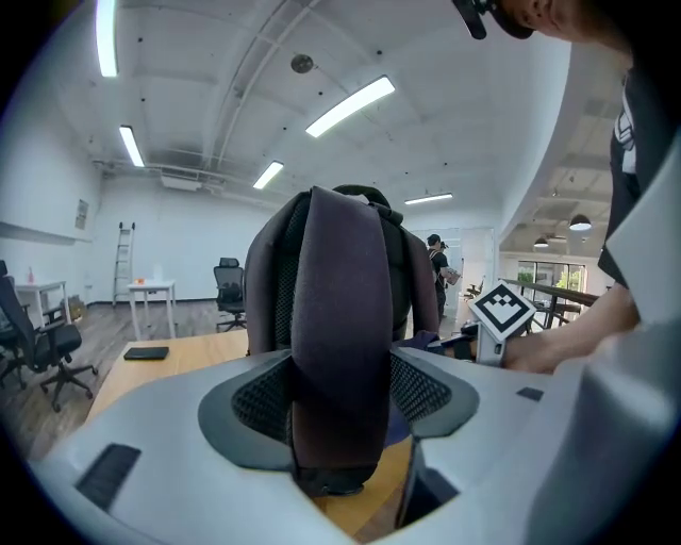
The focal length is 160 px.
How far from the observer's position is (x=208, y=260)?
344.1cm

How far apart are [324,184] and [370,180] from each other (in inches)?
58.68

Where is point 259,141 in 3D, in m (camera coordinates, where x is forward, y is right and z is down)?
(2.634, -1.751, -2.789)

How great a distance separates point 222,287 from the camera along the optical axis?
215.7 cm

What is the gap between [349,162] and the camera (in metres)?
3.635

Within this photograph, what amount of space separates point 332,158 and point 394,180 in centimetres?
198.6

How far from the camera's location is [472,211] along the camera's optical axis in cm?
388.8

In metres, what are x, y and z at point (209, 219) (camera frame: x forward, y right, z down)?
(3.390, -3.446, -1.370)

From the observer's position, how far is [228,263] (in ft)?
7.654

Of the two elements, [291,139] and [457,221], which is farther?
[457,221]

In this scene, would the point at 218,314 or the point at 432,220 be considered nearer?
the point at 218,314

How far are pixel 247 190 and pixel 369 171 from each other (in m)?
3.400

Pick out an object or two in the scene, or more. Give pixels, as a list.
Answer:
- shoulder strap (335, 350)

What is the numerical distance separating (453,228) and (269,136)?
5383 millimetres

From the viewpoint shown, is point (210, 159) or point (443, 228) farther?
point (443, 228)

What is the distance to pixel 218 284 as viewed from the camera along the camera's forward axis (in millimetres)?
2136

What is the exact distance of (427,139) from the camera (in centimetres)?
252.7

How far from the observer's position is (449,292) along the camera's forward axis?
4315 mm
